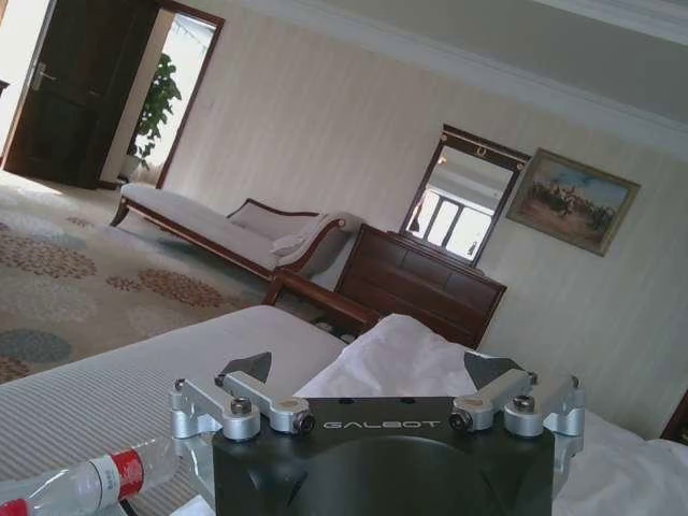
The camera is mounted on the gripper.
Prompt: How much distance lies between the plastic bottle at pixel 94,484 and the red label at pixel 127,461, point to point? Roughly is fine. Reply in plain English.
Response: The direct distance between the plastic bottle at pixel 94,484 and the red label at pixel 127,461 works out to 0.05 m.

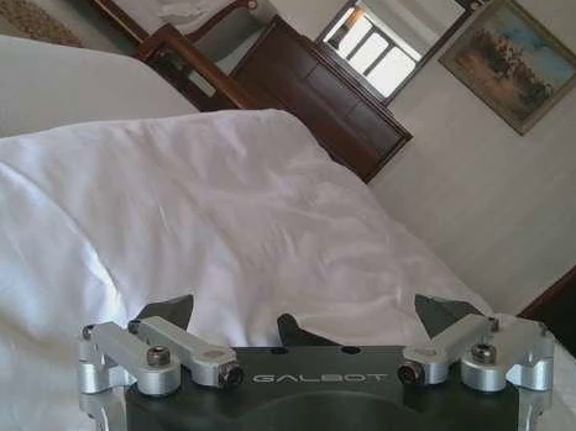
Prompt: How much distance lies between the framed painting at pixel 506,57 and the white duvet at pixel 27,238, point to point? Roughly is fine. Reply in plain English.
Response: The direct distance between the framed painting at pixel 506,57 and the white duvet at pixel 27,238 works out to 3.64 m.

